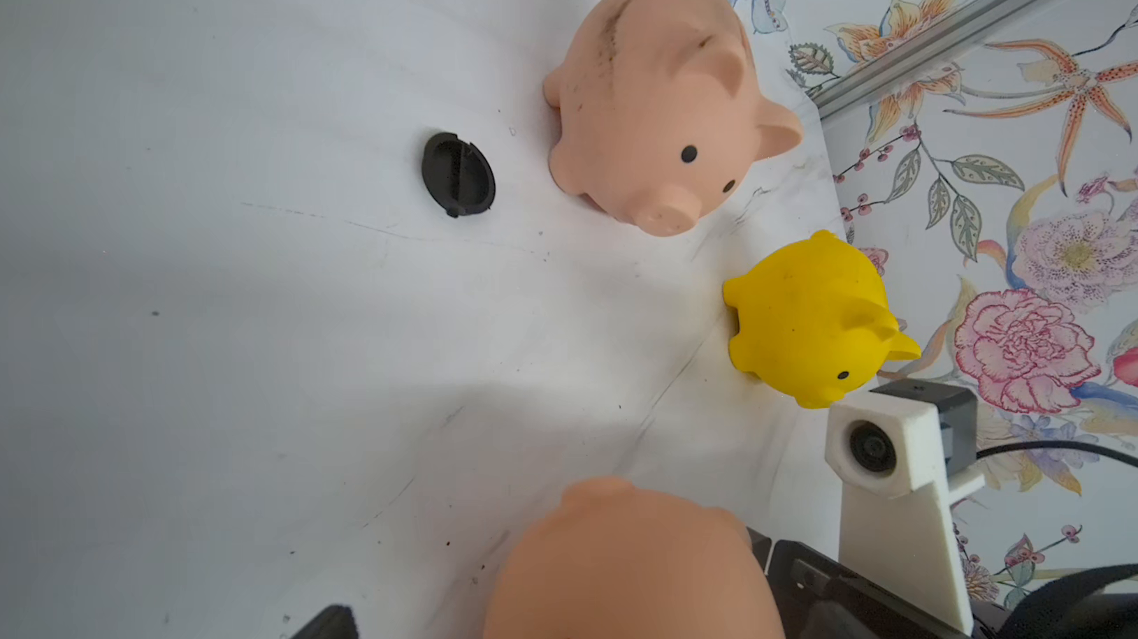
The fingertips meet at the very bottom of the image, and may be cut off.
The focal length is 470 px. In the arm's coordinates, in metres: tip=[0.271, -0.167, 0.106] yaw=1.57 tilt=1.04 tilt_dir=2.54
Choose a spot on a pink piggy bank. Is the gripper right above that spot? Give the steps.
Pink piggy bank: at (671, 123)
Going straight down, the gripper lands at: (391, 595)
Error right in the picture ≈ 0.068 m
Error up in the picture ≈ 0.179 m
Picture right, in the arm's axes = (cos(yaw), sin(yaw)) = (cos(1.57), sin(1.57)) = (0.001, 1.000)
Picture up, in the arm's axes = (-sin(yaw), cos(yaw)) = (-1.000, 0.001)
Move = error right * picture right + error up * picture up = 0.068 * (0.001, 1.000) + 0.179 * (-1.000, 0.001) = (-0.179, 0.068) m
Target = tip + move = (0.271, -0.167) + (-0.179, 0.068) = (0.092, -0.099) m
Distance to move = sqrt((-0.179)^2 + 0.068^2) = 0.191 m
Lined up (within 0.02 m)? 0.191 >= 0.02, so no
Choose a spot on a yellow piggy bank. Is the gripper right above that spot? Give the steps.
Yellow piggy bank: at (816, 339)
Going straight down, the gripper lands at: (391, 595)
Error right in the picture ≈ 0.240 m
Error up in the picture ≈ 0.134 m
Picture right, in the arm's axes = (cos(yaw), sin(yaw)) = (cos(1.57), sin(1.57)) = (0.001, 1.000)
Picture up, in the arm's axes = (-sin(yaw), cos(yaw)) = (-1.000, 0.001)
Move = error right * picture right + error up * picture up = 0.240 * (0.001, 1.000) + 0.134 * (-1.000, 0.001) = (-0.134, 0.240) m
Target = tip + move = (0.271, -0.167) + (-0.134, 0.240) = (0.137, 0.073) m
Distance to move = sqrt((-0.134)^2 + 0.240^2) = 0.275 m
Lined up (within 0.02 m)? 0.275 >= 0.02, so no
